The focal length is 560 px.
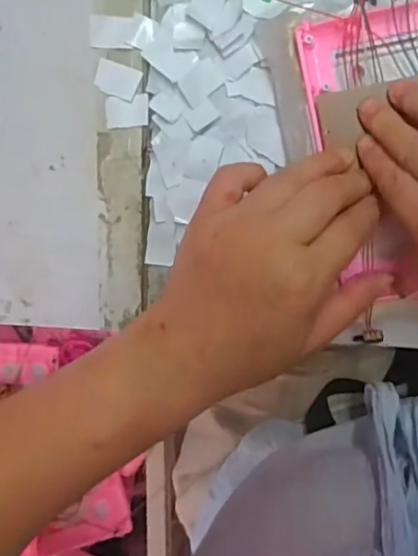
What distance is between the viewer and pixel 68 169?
0.376 meters

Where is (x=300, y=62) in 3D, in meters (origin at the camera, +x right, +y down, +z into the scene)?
(0.052, -0.124, 0.300)

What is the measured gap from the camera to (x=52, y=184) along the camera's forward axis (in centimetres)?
38.0

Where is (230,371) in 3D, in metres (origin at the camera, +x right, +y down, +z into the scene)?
(0.011, 0.044, 0.279)

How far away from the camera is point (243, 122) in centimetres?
35.0

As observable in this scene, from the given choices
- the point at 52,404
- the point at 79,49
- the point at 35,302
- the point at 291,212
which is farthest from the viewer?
the point at 35,302

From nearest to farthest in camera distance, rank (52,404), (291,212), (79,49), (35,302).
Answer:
(291,212), (52,404), (79,49), (35,302)

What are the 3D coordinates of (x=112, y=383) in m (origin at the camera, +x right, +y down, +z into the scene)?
(-0.047, 0.051, 0.293)

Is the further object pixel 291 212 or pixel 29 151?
pixel 29 151

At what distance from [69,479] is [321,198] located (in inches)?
7.19

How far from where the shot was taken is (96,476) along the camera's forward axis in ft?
0.973

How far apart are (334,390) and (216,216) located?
0.193 meters

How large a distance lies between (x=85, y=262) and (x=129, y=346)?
107mm

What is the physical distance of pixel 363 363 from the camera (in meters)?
0.433

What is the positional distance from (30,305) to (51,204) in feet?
0.238

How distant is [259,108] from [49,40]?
0.146 meters

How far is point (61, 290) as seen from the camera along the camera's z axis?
39.4 cm

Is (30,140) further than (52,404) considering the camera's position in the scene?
Yes

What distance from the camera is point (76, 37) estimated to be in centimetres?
35.4

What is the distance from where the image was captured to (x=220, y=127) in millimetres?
354

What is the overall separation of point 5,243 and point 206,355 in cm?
19.4

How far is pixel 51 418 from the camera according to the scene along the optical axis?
0.301 m

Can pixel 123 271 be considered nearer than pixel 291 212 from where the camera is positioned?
No
